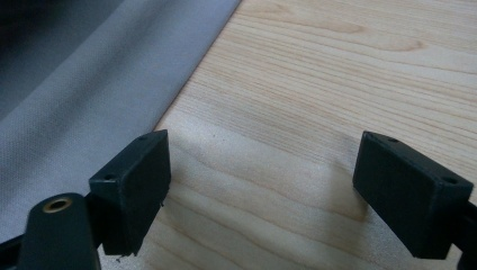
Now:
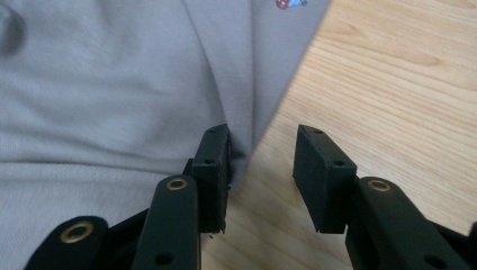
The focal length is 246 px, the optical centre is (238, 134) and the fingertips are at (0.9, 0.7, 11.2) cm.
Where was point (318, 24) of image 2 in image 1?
[241, 5]
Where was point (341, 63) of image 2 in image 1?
[267, 37]
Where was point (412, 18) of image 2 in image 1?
out of view
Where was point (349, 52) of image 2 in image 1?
[275, 27]
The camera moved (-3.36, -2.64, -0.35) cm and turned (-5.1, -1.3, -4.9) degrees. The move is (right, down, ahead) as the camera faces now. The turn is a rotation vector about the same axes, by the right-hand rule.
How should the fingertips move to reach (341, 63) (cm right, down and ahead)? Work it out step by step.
In image 1: (267, 37)
Lens distortion: small
Without the rotation = (267, 37) rotated by (5.1, 1.3, 4.9) degrees = (283, 14)
Shift in x = 283 - 341 = -58 px
Pixels from centre = 283 - 238 = 45 px
Depth = (focal length * move right - pixels from centre * move ahead) / shift = (246 * (-3.36) - 45 * (-0.35)) / (-58) = (-826.56 - (-15.75)) / (-58) = -810.81 / (-58) = 14.0 cm
Right of the camera = (x - centre x) * depth / focal length = (341 - 238) * 14.0 / 246 = 5.9 cm
Down from the camera = (y - centre y) * depth / focal length = (63 - 134) * 14.0 / 246 = -4.0 cm
From the fingertips = (right, down, depth) - fingertips = (5.9, -4.0, 14.0) - (0.9, 0.7, 11.2) = (5.0, -4.7, 2.8) cm
Between the fingers? no
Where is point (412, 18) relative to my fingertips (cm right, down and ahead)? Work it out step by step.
In image 1: out of view, so can't triangulate
Depth ≈ 15.4 cm
Right of the camera ≈ 11.1 cm
Down from the camera ≈ -7.4 cm
From the fingertips = (right, down, depth) - fingertips = (11.1, -7.4, 15.4) - (0.9, 0.7, 11.2) = (10.2, -8.1, 4.2) cm
Between the fingers? no
